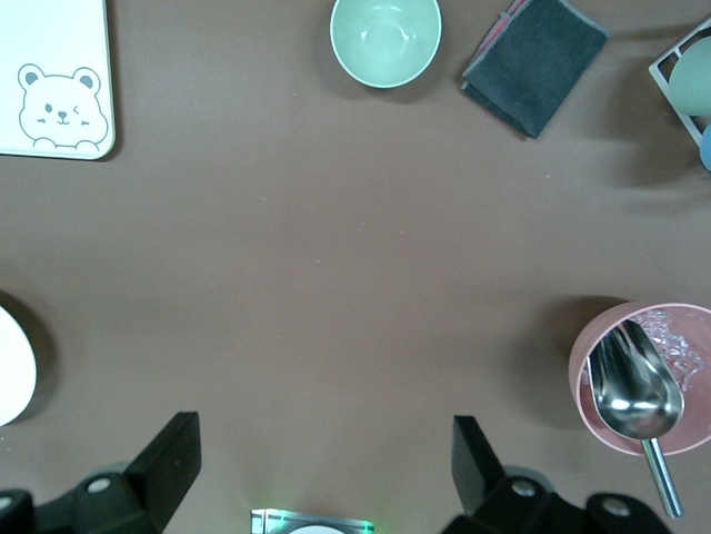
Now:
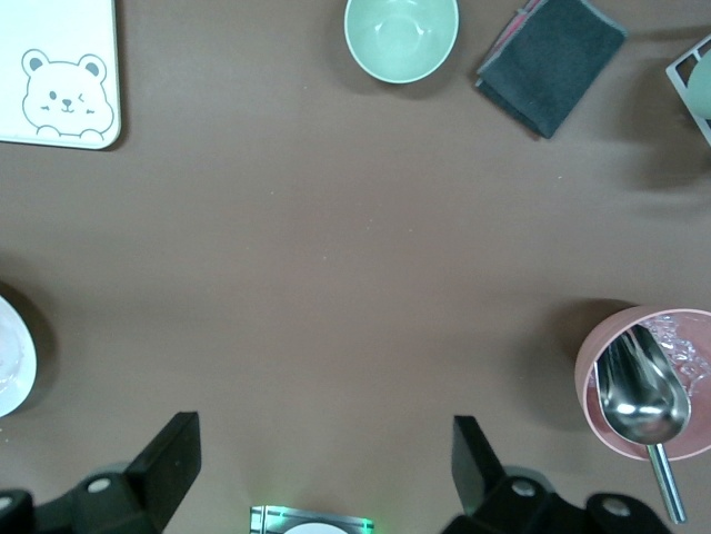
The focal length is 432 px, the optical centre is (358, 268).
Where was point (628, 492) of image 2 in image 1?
[626, 490]
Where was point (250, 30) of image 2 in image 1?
[239, 40]
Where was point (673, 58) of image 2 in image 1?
[656, 56]
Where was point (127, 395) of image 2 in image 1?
[126, 401]
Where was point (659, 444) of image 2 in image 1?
[653, 439]
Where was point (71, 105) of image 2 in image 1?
[66, 117]
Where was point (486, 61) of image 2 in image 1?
[471, 64]
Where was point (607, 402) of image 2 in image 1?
[601, 398]
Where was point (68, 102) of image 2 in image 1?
[63, 115]
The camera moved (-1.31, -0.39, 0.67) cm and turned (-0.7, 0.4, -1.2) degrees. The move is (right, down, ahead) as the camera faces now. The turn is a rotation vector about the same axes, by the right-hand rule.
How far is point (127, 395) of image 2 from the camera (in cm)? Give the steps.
In image 1: (126, 401)
Lens distortion: small
With the camera's turn undone = (126, 401) rotated by (0.7, -0.4, 1.2) degrees = (120, 391)
Shift in x = 120 - 127 = -7 px, too small to triangulate
Estimated depth ≈ 63.2 cm
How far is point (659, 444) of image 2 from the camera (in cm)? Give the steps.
In image 1: (653, 439)
Lens distortion: small
With the camera's turn undone = (653, 439) rotated by (0.7, -0.4, 1.2) degrees = (644, 438)
Shift in x = 644 - 659 = -15 px
Pixels from centre = 644 - 358 = 286 px
Depth = (focal length * move right - pixels from centre * move ahead) / shift = (432 * (-1.31) - 286 * 0.67) / (-15) = (-565.92 - 191.62) / (-15) = -757.54 / (-15) = 50.5 cm
